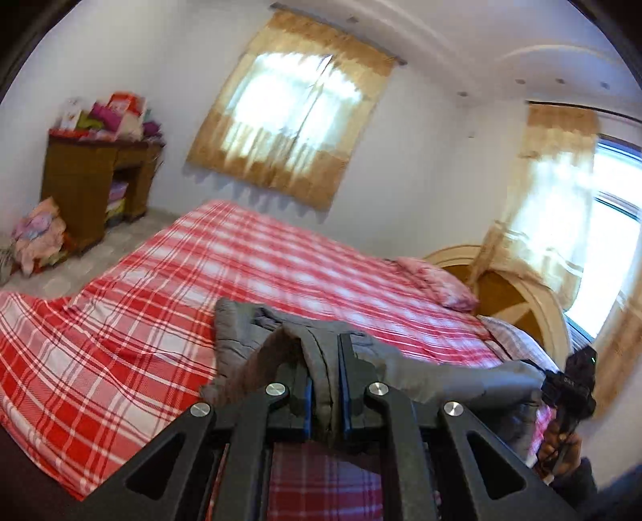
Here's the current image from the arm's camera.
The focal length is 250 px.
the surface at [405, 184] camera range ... 255 cm
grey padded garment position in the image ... [241, 333]
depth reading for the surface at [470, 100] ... 200 cm
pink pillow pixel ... [437, 280]
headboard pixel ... [518, 293]
